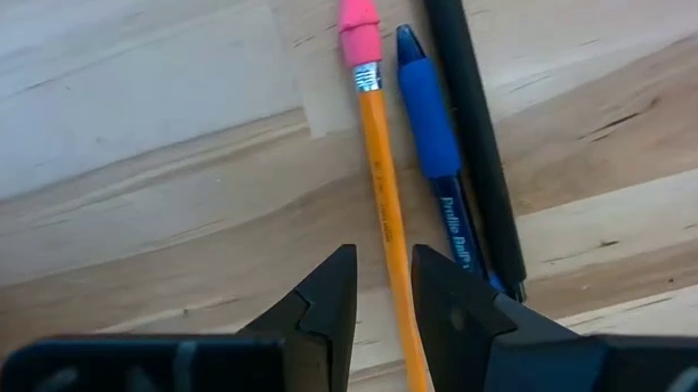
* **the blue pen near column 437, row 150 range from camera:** 11.0 cm
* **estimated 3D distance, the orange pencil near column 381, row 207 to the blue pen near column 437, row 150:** 2.4 cm
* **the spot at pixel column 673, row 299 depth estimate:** 12.9 cm
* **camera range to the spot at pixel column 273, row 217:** 12.1 cm
